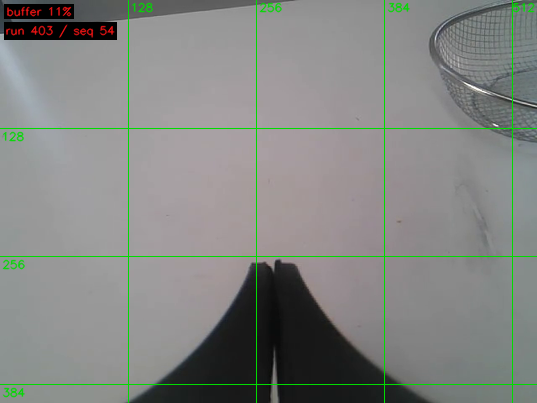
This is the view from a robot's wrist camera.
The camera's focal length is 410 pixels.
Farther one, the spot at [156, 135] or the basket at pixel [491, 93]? the spot at [156, 135]
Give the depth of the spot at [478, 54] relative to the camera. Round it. around 45 centimeters
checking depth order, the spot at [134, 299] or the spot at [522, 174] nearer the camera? the spot at [134, 299]
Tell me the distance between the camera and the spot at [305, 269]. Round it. around 27 centimeters
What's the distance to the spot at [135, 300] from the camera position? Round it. around 26 centimeters
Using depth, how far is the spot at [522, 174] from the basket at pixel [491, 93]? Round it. around 7 centimeters
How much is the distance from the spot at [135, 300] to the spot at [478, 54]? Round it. around 43 centimeters
